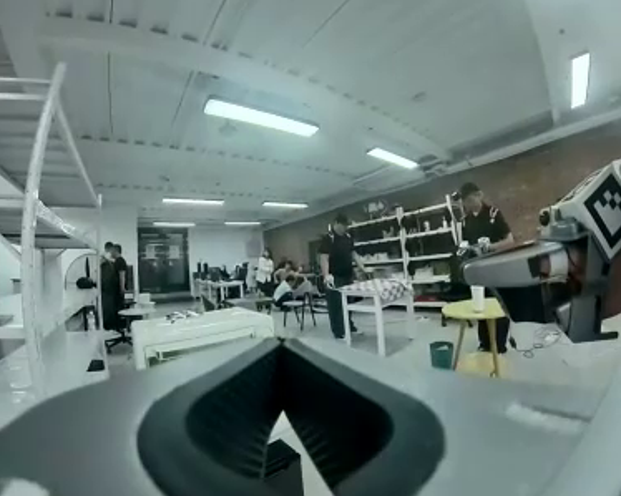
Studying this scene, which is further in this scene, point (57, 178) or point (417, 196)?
point (417, 196)

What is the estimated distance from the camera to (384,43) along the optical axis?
1698mm

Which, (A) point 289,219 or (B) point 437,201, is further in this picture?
(A) point 289,219

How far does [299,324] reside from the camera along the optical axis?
446.7 centimetres

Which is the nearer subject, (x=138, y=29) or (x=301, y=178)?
(x=138, y=29)

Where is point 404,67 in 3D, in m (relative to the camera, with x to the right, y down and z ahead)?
(0.969, -1.724, 2.013)

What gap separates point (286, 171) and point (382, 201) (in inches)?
87.23

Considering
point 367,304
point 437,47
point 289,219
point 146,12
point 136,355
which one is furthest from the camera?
point 289,219

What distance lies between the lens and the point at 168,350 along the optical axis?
0.584m

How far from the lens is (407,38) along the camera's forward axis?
1638 millimetres

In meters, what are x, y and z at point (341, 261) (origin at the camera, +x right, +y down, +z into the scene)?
(0.427, 0.187, 3.490)

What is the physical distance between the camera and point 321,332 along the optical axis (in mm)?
4029

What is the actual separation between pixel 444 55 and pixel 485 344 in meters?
2.867

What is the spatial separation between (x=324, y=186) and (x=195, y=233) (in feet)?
10.289

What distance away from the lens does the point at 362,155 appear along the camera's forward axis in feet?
13.458

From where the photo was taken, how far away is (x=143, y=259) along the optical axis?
4.881 metres

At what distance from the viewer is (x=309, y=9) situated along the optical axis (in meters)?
1.295

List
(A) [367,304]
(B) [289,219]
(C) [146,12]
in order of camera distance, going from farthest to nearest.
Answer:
(B) [289,219] > (A) [367,304] > (C) [146,12]

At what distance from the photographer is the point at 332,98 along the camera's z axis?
93.31 inches

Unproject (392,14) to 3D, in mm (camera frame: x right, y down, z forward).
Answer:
(684, -1724, 1378)

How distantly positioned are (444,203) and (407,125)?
1767 mm

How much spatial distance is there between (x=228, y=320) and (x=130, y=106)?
264.5cm

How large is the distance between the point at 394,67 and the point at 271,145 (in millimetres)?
2003
